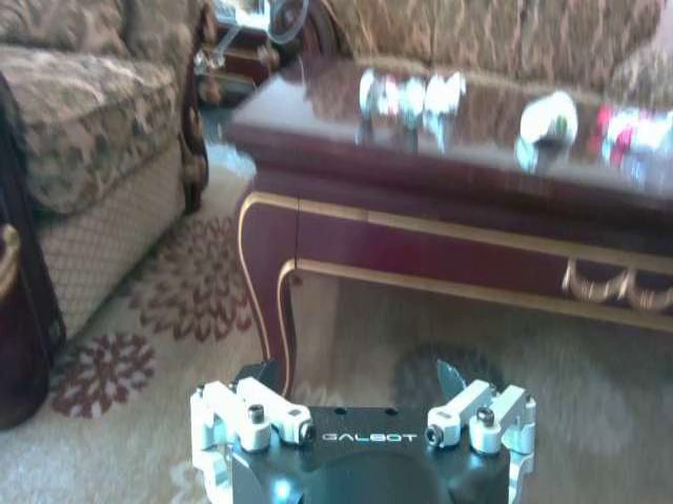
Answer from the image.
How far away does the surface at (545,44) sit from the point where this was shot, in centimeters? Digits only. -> 199.2
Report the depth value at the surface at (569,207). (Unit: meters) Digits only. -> 0.535
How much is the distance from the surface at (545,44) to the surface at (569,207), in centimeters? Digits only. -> 189.2
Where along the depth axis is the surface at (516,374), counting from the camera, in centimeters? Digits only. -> 97.5
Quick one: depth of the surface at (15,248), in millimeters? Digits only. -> 623
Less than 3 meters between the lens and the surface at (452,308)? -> yes
